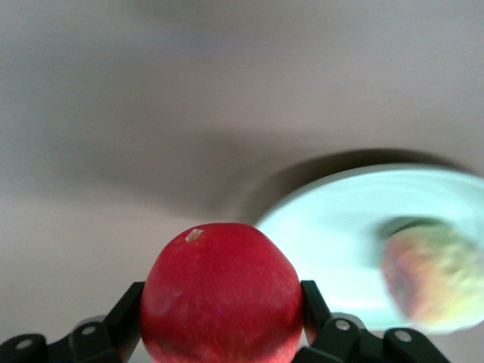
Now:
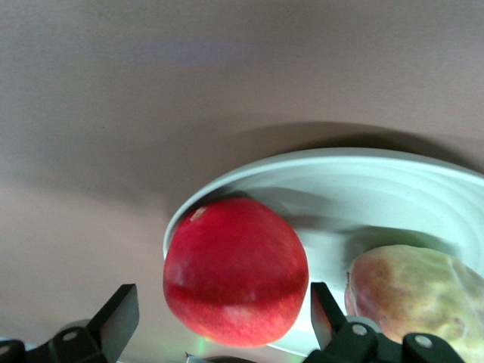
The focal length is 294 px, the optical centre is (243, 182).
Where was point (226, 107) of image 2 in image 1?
[290, 143]
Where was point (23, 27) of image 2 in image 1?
[147, 100]
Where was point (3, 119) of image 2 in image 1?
[106, 163]
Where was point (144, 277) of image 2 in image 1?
hidden
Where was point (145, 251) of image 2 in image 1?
hidden
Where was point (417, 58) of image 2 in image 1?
[417, 108]
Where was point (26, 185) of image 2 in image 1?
[108, 213]
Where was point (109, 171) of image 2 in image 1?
[187, 195]
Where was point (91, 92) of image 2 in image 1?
[188, 139]
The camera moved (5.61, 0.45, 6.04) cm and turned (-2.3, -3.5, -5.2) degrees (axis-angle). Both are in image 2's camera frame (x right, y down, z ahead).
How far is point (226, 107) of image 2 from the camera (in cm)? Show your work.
Same point in image 1: (290, 143)
Lens distortion: small
Without the rotation = (290, 143) rotated by (2.3, 3.5, 5.2) degrees = (313, 136)
Disparity in x = 313 - 226 = 87 px
Pixels from centre = 313 - 243 = 70 px
Depth = (focal length · move right - pixels from centre · move ahead) / disparity = (294 · 5.61 - 70 · 6.04) / 87 = (1649.34 - 422.8) / 87 = 1226.54 / 87 = 14.1 cm
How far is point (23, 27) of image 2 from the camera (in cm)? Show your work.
Same point in image 1: (147, 100)
Lens distortion: small
Without the rotation = (147, 100) rotated by (2.3, 3.5, 5.2) degrees = (174, 81)
Disparity in x = 174 - 23 = 151 px
Pixels from centre = 174 - 243 = -69 px
Depth = (focal length · move right - pixels from centre · move ahead) / disparity = (294 · 5.61 - (-69) · 6.04) / 151 = (1649.34 - (-416.76)) / 151 = 2066.1 / 151 = 13.7 cm
